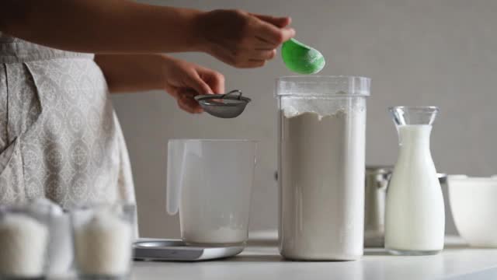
width check, the metal container vs 0.06 m: is it wider
True or false? true
The green measuring spoon width (m)? Reply in plain English. Approximately 0.04 m.
What does the canister lid measure lengthwise (m)? Reply in plain English. I'd guess 0.13 m.
what depth is the digital kitchen scale at
[m] Reply in plain English. It's 1.48 m away.
